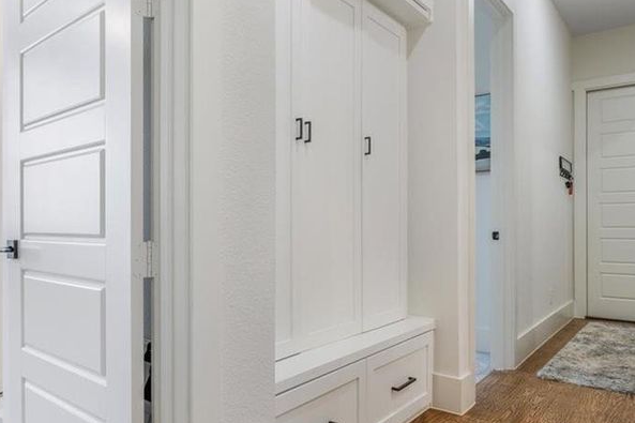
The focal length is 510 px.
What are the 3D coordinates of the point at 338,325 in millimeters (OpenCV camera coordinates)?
(81, 464, 2093)

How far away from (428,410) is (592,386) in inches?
45.4

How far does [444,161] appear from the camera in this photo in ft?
8.43

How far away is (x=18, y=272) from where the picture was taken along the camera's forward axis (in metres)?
1.56

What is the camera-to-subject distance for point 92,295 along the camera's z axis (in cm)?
127

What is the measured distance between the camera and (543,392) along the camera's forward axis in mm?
2970

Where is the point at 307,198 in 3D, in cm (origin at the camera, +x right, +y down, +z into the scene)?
(-4, -5, 194)

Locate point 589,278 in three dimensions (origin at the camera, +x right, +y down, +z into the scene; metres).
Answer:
(2.70, 0.69, 5.49)

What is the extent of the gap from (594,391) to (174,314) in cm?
273

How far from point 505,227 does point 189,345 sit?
269 centimetres

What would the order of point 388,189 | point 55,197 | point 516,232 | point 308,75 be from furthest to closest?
point 516,232, point 388,189, point 308,75, point 55,197

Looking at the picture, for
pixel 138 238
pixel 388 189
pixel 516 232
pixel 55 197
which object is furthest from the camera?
pixel 516 232

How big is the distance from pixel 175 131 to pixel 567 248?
482 centimetres

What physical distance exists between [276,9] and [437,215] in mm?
1294

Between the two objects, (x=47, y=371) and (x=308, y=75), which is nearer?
(x=47, y=371)

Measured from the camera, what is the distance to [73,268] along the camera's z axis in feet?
4.37

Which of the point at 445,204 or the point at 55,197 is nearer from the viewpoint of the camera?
the point at 55,197

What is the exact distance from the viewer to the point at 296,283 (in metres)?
1.86

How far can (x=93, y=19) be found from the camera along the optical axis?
4.24 ft

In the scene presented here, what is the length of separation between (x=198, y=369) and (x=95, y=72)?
80 cm

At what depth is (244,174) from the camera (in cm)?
134

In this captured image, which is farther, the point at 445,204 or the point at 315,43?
the point at 445,204

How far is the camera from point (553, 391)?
2997mm
